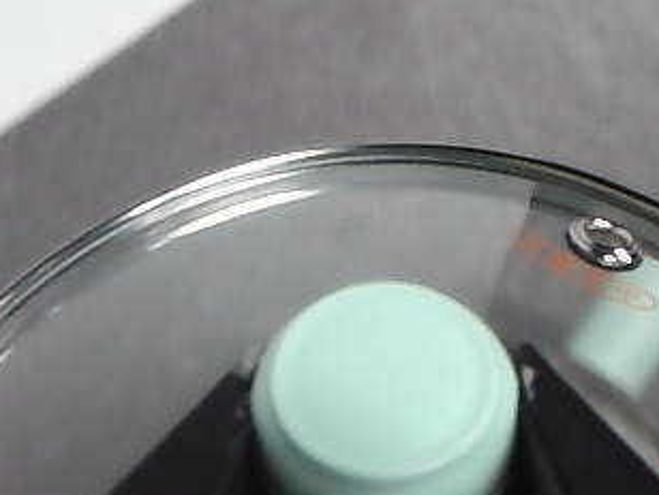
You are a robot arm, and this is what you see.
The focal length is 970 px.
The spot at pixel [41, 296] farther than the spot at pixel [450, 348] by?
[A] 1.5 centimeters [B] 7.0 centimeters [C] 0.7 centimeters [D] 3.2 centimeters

[B] 7.0 centimeters

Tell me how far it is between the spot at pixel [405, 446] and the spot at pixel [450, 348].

1.3 centimeters.

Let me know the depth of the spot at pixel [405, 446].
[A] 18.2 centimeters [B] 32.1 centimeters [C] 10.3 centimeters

[C] 10.3 centimeters

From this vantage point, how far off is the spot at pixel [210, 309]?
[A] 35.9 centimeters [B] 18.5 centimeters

[B] 18.5 centimeters

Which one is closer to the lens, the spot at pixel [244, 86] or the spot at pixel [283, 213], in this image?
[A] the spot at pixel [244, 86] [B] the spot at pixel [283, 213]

[B] the spot at pixel [283, 213]

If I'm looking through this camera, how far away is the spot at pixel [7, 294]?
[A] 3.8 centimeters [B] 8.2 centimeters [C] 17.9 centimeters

[C] 17.9 centimeters

